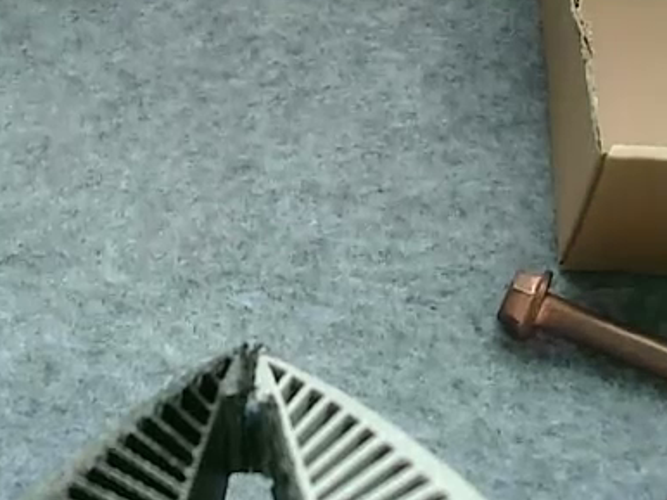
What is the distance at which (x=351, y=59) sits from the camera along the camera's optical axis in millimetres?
286

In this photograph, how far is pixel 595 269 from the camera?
22.9cm

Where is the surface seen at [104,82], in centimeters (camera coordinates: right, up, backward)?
(-8.5, 6.2, -28.5)

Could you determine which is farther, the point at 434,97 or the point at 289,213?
the point at 434,97

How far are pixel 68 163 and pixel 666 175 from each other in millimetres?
185

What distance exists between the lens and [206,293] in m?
0.23

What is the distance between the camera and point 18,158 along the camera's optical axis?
0.27 m

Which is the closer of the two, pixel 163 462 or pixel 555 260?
pixel 163 462

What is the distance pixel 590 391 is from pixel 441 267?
53 millimetres

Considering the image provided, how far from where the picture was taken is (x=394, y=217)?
245mm

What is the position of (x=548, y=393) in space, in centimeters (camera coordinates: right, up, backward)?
(5.7, -3.8, -21.0)

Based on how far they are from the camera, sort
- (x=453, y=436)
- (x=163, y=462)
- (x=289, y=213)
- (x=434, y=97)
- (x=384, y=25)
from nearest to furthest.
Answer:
(x=163, y=462) < (x=453, y=436) < (x=289, y=213) < (x=434, y=97) < (x=384, y=25)

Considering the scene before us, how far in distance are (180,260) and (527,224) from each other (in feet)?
0.35

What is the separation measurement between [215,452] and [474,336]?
12.2cm

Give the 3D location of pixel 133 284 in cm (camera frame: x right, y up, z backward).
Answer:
(-6.1, -1.1, -23.4)

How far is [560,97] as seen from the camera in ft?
0.79

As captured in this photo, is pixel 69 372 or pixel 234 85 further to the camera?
pixel 234 85

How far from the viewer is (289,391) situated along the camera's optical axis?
0.12 m

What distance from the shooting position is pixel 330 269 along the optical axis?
0.770 ft

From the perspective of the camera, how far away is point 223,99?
0.28m

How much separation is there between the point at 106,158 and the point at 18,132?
0.04 meters

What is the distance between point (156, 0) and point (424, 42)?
0.11 m

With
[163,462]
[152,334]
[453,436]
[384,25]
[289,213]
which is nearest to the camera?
[163,462]
